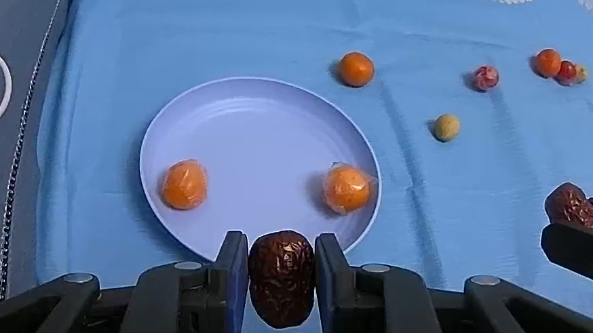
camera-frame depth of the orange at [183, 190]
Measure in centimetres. Approximately 37.8 centimetres
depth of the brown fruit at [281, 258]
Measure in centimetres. Approximately 13.3 centimetres
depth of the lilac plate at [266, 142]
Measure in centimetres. Approximately 45.5 centimetres
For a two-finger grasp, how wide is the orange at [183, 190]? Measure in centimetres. Approximately 3.5 centimetres
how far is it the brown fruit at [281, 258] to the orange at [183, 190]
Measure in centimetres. Approximately 25.7 centimetres
